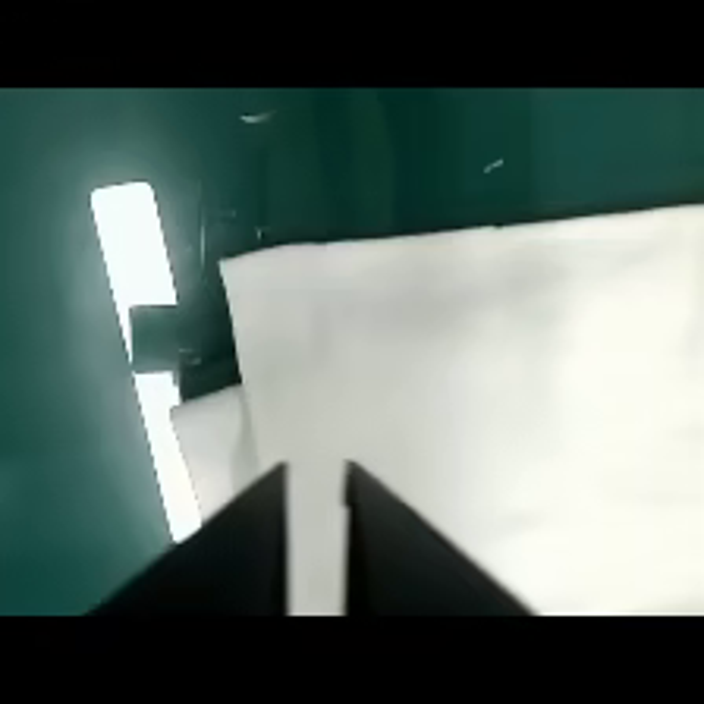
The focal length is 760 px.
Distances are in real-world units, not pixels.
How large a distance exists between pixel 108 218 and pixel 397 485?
0.128 metres

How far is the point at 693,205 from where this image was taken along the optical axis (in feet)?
0.822

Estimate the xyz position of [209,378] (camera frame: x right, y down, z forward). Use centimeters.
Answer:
(-3.9, 0.5, 24.6)

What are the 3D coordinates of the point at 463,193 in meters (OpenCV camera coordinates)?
(0.043, -0.055, 0.243)

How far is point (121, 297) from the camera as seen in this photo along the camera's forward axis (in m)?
0.238

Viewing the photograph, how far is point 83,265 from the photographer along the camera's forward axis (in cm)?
23.4

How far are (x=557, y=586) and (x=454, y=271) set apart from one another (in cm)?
12.2

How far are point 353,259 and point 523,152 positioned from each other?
0.211 feet

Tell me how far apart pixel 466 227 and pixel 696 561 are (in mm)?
152

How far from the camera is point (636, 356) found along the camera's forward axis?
0.259m

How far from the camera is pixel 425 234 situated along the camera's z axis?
245mm

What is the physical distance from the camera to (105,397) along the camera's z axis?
245 millimetres

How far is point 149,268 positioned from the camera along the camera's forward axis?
237 millimetres

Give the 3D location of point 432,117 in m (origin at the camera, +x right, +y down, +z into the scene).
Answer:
(0.033, -0.077, 0.237)

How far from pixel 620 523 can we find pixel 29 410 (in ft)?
0.682

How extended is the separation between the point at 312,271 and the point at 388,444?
0.063 m

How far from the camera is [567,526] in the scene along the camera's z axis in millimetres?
270

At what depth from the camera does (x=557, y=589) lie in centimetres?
27.5
